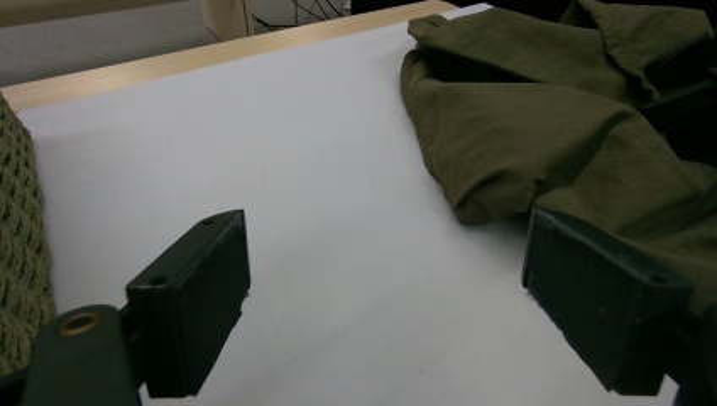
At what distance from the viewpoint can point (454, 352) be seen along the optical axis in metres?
0.19

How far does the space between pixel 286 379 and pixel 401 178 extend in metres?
0.16

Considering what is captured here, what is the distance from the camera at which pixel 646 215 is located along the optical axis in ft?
0.73

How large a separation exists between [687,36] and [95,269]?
465mm

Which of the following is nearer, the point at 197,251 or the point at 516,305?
the point at 197,251

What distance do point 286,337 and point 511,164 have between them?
0.532ft

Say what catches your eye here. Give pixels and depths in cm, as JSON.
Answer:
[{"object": "garment", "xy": [560, 142], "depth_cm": 22.6}]

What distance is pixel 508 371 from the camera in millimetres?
187

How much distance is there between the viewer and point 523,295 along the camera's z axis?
0.714ft

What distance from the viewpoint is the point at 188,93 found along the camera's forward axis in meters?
0.34

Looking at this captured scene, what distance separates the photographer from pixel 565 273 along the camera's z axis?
3.31 inches

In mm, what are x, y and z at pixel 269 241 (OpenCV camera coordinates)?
(-56, 24, 234)

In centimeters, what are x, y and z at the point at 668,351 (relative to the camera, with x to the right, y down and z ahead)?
(5.7, 2.7, 6.7)

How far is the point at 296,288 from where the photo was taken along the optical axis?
0.21 metres

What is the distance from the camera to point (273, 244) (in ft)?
0.77

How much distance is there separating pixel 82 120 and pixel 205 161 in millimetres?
125

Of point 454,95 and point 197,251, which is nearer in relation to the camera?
point 197,251
